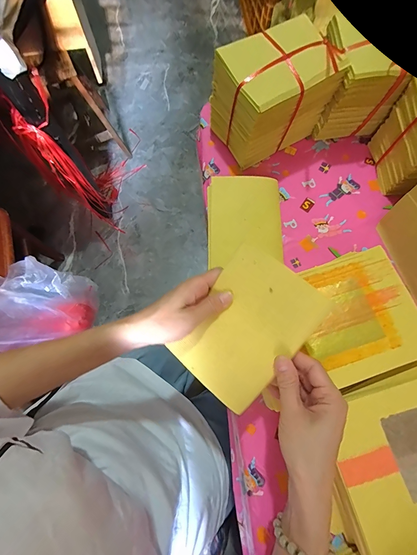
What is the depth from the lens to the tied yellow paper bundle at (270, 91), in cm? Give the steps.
Edge pixels: (212, 129), (344, 56)
Actual size across the view ≈ 25.7 cm
Size in pixels = √((344 - 212)² + (129 - 56)²) = 151 px
Focal length ≈ 280 px
Depth = focal length · actual size / size in pixels = 280 · 25.7 / 151 = 47.7 cm
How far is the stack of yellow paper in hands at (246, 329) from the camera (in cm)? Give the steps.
Edge pixels: (292, 270), (203, 385)
Actual size across the view ≈ 16.3 cm
Size in pixels = √((292 - 203)² + (385 - 270)²) = 145 px
Depth = focal length · actual size / size in pixels = 280 · 16.3 / 145 = 31.5 cm
